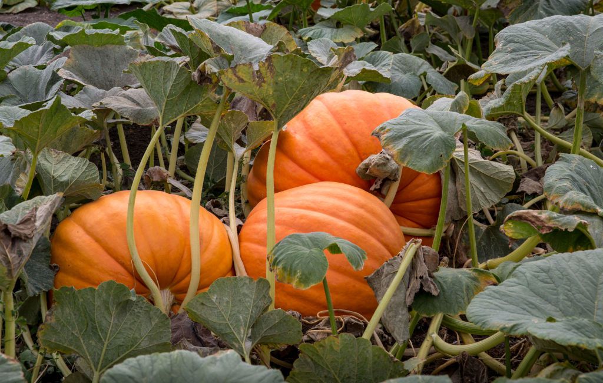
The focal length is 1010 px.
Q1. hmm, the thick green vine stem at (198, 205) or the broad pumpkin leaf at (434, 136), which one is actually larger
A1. the thick green vine stem

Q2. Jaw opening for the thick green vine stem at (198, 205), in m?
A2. 0.02m

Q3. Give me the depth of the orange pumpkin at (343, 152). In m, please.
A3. 2.55m

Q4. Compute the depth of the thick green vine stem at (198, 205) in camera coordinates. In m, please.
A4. 2.22m

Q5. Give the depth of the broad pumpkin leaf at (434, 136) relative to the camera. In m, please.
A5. 2.11m

